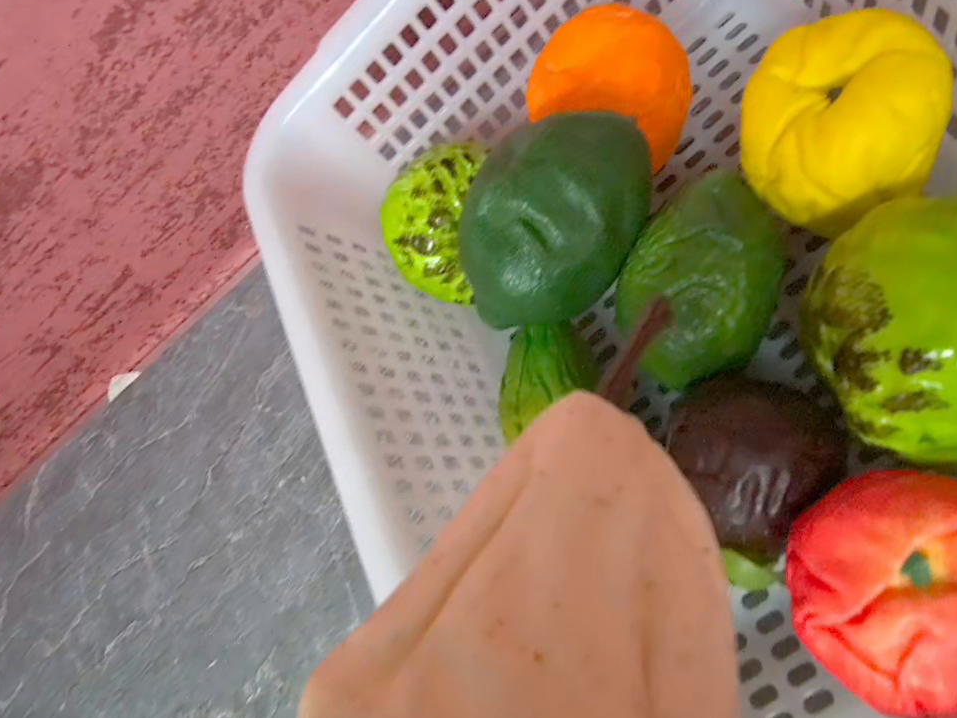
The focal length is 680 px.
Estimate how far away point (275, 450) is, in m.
0.41
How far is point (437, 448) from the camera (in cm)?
26.5
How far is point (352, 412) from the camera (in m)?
0.24
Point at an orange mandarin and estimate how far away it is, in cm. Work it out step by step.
Location: (607, 73)
Edges: (543, 48), (689, 107)
Apparent span = sqrt((689 - 543)^2 + (107 - 48)^2) = 157 px
True span: about 6.8 cm
Depth = focal length * true span / apparent span = 680 * 6.8 / 157 = 29.5 cm
